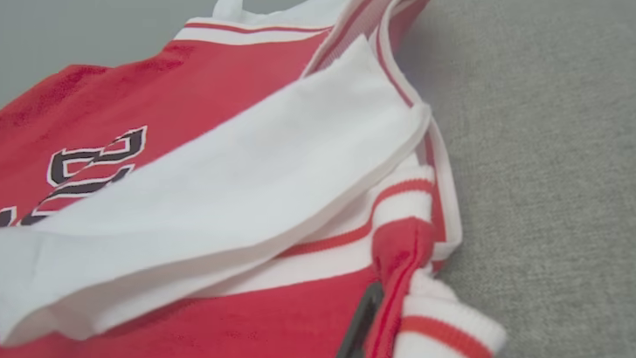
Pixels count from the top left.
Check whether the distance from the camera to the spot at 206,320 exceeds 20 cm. No
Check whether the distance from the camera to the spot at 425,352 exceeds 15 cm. No
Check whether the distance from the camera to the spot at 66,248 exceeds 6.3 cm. Yes
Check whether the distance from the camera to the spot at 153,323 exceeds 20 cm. No
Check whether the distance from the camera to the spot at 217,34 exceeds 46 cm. No
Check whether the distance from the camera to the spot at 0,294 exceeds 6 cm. Yes
